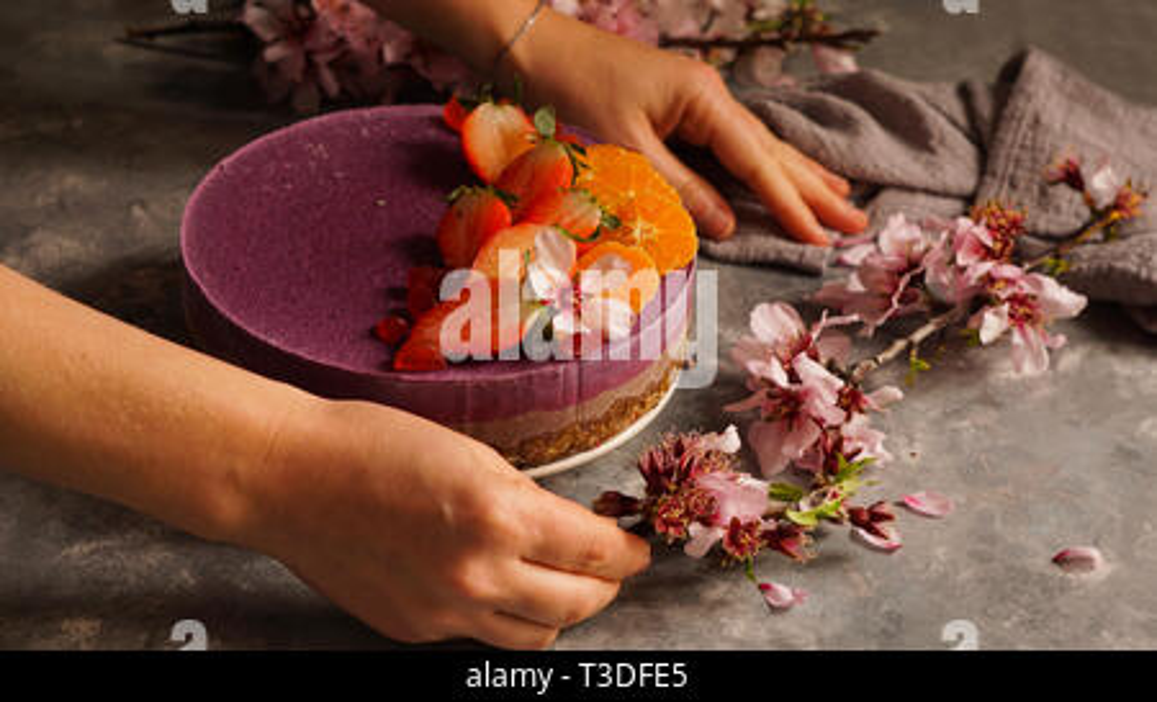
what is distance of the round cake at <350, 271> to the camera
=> 78.2 centimetres
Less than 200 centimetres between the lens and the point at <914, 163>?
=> Yes
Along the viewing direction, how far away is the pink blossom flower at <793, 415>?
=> 77.6 centimetres
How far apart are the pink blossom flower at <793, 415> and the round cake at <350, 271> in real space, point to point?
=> 17.3 centimetres
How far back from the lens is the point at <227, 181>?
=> 81.6 centimetres
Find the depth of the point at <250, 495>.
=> 68.4 centimetres
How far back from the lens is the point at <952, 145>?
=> 92.2 centimetres
